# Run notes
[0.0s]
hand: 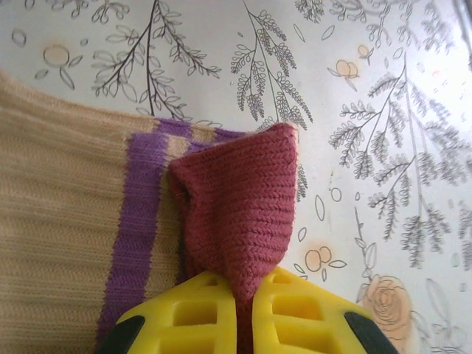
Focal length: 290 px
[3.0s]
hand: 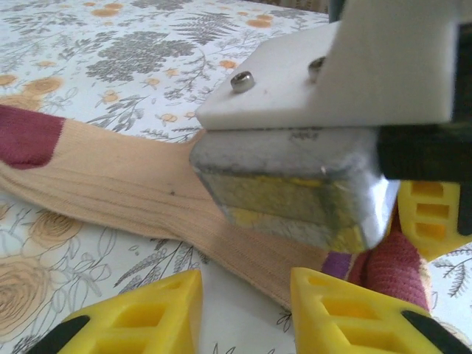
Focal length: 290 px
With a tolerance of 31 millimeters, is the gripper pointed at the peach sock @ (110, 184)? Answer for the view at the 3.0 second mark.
Nope.
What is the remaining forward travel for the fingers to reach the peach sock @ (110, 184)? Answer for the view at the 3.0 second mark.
80 millimeters in the pointing direction.
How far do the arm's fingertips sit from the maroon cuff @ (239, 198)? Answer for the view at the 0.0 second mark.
30 millimeters.
